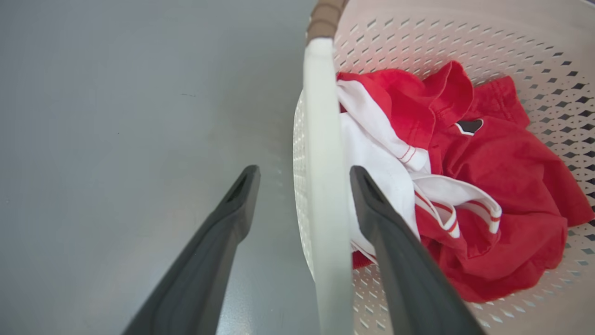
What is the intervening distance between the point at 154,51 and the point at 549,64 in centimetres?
34.4

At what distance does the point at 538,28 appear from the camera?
156 millimetres

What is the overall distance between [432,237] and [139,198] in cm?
23.6

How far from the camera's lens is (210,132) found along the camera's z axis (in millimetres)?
211

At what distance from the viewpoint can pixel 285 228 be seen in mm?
225

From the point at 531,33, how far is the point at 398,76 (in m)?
0.103

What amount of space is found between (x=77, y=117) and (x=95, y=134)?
20 mm

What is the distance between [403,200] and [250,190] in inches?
4.16

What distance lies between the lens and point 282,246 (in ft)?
0.734

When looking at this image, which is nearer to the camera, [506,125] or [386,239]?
[386,239]

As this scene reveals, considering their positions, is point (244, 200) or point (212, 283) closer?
point (212, 283)

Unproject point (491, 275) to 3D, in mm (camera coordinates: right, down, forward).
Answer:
(145, 86, 163)

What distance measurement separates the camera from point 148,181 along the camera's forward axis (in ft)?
0.645

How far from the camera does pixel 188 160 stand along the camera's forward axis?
0.674 ft

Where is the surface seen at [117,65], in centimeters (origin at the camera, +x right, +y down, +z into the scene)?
(-15.6, -8.2, 19.2)

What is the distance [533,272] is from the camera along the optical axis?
0.170m

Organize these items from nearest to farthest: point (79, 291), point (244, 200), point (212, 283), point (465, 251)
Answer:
point (212, 283) → point (244, 200) → point (465, 251) → point (79, 291)

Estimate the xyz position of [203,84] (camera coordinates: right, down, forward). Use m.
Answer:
(-0.087, -0.070, 0.210)

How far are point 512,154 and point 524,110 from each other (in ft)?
0.192

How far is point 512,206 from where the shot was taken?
184 millimetres

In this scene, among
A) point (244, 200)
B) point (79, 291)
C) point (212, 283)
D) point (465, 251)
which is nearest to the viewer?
point (212, 283)

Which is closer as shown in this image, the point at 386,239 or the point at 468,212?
the point at 386,239

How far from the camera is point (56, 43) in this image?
0.180 meters
